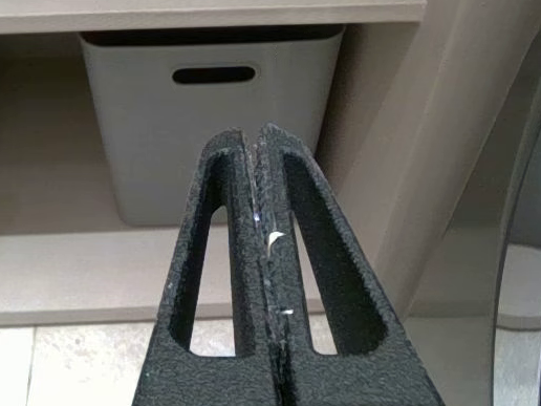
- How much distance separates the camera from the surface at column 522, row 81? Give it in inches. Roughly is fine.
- About 16 inches.
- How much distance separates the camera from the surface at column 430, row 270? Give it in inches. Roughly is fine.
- About 21 inches.
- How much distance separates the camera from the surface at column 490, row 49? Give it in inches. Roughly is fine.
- About 19 inches.
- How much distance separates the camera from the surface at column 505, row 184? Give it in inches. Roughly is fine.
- About 16 inches.
